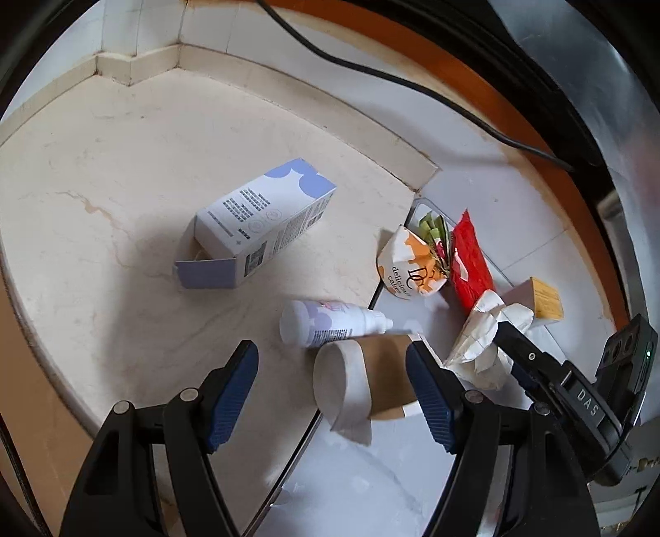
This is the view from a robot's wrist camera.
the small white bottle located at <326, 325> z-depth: 0.123m.
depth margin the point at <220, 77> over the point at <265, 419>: 0.109m.
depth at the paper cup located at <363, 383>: 0.106m.
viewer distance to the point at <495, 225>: 0.234m.
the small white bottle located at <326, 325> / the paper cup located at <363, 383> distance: 0.034m.
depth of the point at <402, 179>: 0.251m.
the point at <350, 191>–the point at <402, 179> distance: 0.076m.
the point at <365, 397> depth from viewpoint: 0.104m.
